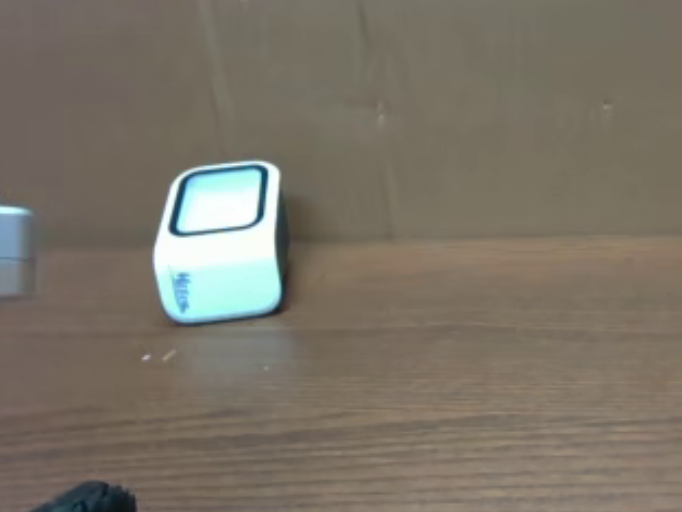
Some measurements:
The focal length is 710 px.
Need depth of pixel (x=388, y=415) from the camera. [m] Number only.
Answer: 0.418
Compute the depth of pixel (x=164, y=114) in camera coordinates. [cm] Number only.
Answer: 67.8
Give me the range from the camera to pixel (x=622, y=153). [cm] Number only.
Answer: 55.9
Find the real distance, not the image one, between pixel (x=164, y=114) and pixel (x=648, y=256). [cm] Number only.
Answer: 44.5
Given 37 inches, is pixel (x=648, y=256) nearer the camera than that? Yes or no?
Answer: Yes
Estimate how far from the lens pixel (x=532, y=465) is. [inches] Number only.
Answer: 14.1
